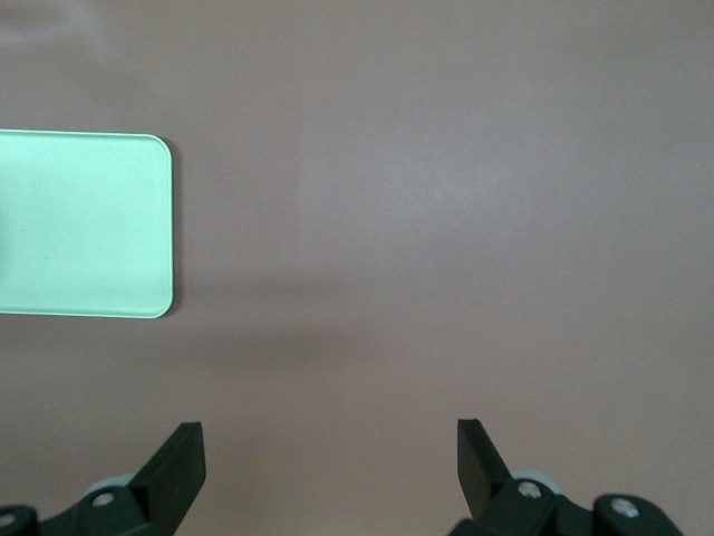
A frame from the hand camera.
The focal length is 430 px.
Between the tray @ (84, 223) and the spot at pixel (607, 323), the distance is 31 in.
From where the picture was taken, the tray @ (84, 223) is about 25 in away.
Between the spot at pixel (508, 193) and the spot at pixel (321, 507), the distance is 22 in.
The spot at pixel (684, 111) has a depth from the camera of 24 in.
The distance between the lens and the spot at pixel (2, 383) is 26 in.
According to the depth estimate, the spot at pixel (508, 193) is 24 in from the camera.
